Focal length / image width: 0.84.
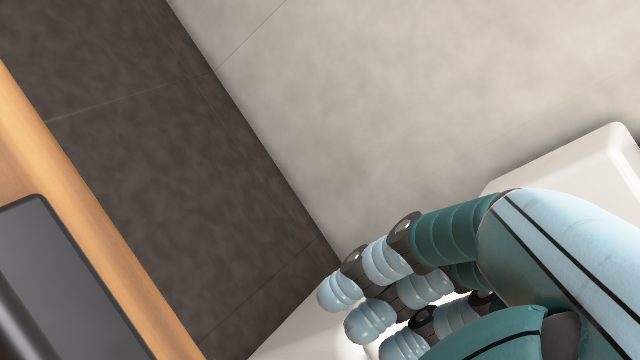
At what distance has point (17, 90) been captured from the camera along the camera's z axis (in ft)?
1.046

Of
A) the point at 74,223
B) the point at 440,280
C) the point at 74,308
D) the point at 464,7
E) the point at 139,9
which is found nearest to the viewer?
the point at 440,280

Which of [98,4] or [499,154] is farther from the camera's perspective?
[98,4]

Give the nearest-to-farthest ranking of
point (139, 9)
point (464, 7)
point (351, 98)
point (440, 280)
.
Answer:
1. point (440, 280)
2. point (464, 7)
3. point (351, 98)
4. point (139, 9)

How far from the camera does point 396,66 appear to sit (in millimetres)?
1354

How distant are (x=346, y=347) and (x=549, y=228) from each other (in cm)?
90.1

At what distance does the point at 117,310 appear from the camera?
0.276 meters

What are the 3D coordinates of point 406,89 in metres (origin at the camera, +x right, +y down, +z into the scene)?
(0.219, -0.229, 1.363)

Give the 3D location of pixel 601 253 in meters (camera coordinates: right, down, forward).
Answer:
(0.042, 0.011, 0.080)

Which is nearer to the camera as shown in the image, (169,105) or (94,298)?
(94,298)

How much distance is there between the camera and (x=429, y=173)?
141.6 cm

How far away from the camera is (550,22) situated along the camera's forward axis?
1144 mm

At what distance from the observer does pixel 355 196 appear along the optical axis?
1562 mm

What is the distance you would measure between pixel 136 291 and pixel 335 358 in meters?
0.702

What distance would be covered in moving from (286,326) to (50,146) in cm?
97.2

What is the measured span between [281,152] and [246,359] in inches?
24.57

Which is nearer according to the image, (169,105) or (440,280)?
(440,280)

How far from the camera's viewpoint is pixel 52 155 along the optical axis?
0.316 metres

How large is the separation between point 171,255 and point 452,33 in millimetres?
842

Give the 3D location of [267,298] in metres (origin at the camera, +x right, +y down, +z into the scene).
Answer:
(-0.138, 0.312, 1.417)

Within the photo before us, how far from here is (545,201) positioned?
4.05 inches

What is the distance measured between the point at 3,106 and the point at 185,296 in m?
1.005

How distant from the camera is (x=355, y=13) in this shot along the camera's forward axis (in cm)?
135.7
